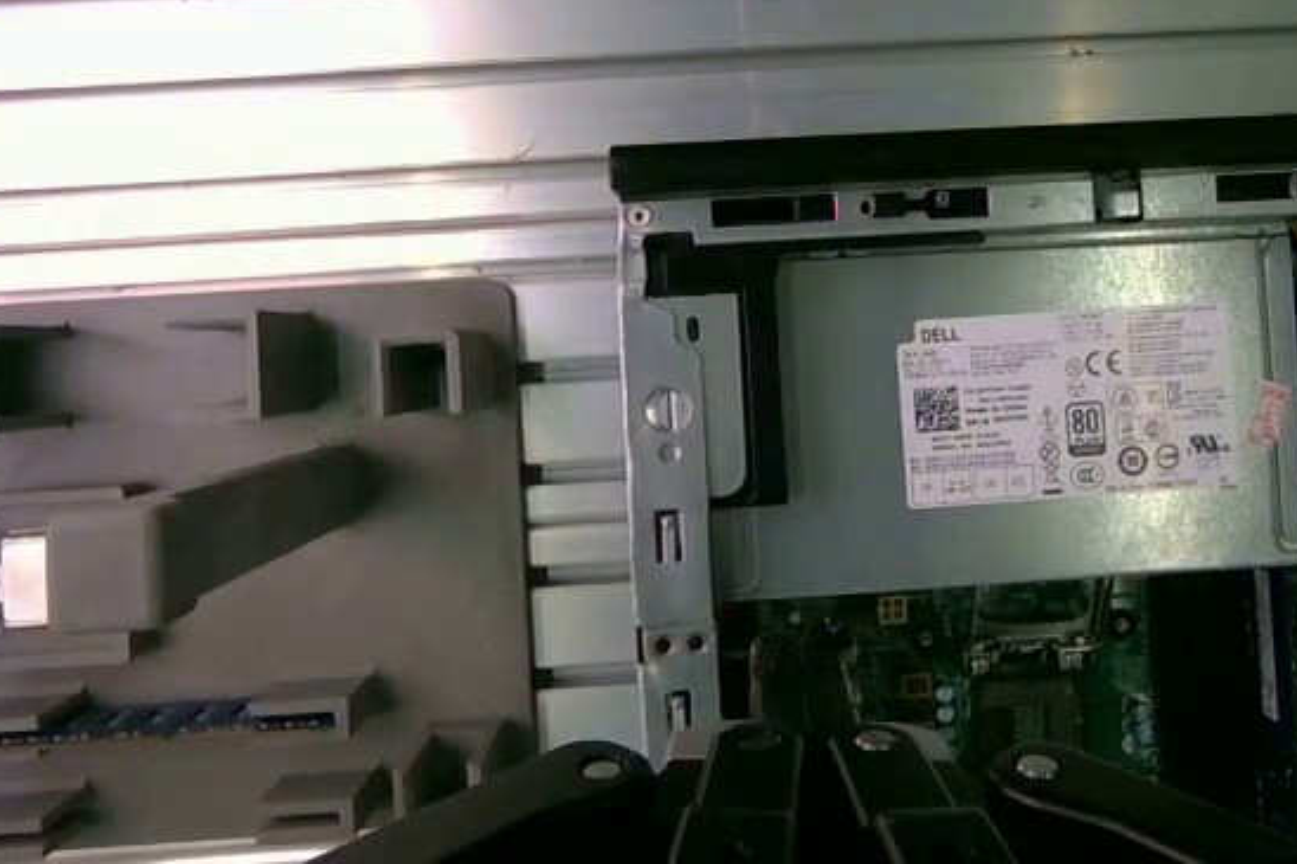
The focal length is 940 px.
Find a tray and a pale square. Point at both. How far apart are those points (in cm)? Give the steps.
Tray: pixel (436, 675), depth ≈ 36.0 cm
Pale square: pixel (22, 578), depth ≈ 34.4 cm
Offset in the image plane ≈ 15.5 cm
Depth offset = 36.0 - 34.4 = 1.6 cm
Distance = √(offset in the image plane² + depth offset²) = √(15.5² + 1.6²) = 15.6 cm
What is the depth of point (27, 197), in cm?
37.0
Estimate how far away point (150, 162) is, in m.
0.371
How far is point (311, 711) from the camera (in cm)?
33.6
